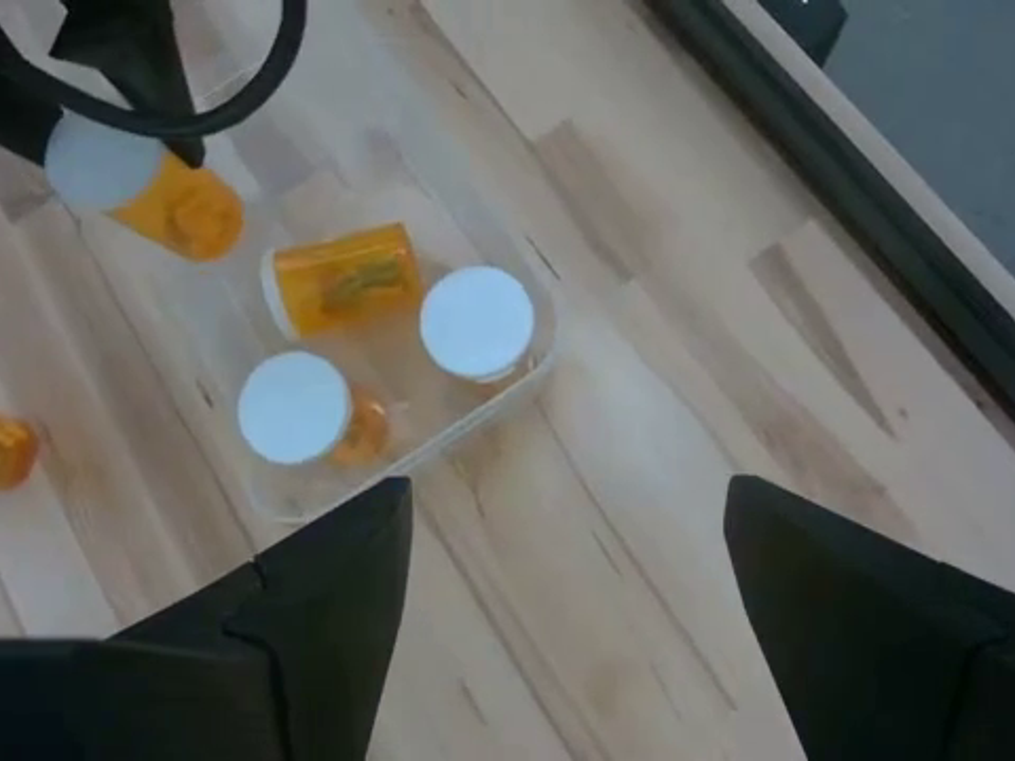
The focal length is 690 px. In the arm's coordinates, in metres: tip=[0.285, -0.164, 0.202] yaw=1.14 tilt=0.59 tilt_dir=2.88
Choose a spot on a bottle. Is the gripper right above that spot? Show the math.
Bottle: at (146, 189)
Where the gripper would land: (583, 525)
Gap right in the image ~ -0.158 m
Gap up in the image ~ 0.120 m
Image right, in the arm's axes = (cos(yaw), sin(yaw)) = (cos(1.14), sin(1.14)) = (0.418, 0.909)
Image up, in the arm's axes = (-sin(yaw), cos(yaw)) = (-0.909, 0.418)
Move = gap right * image right + gap up * image up = -0.158 * (0.418, 0.909) + 0.120 * (-0.909, 0.418) = (-0.175, -0.093) m
Goal = tip + move = (0.285, -0.164) + (-0.175, -0.093) = (0.110, -0.257) m
Distance to move = sqrt((-0.175)**2 + (-0.093)**2) = 0.198 m
Lined up (within 0.02 m)? 0.198 >= 0.02, so no
